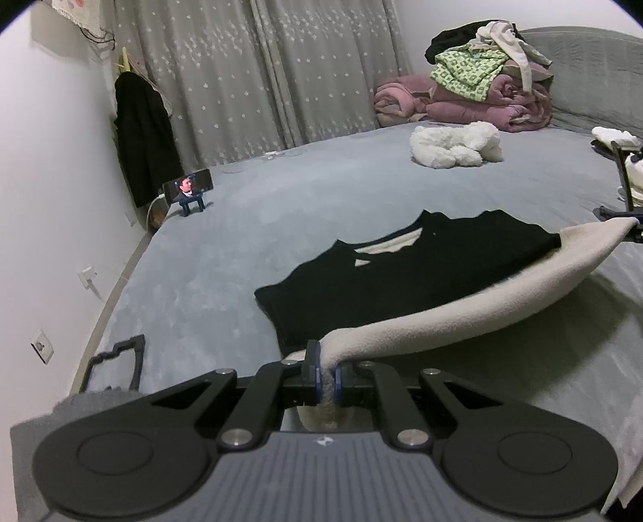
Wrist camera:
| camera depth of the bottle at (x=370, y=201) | not in this picture |
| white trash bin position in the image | no white trash bin in view |
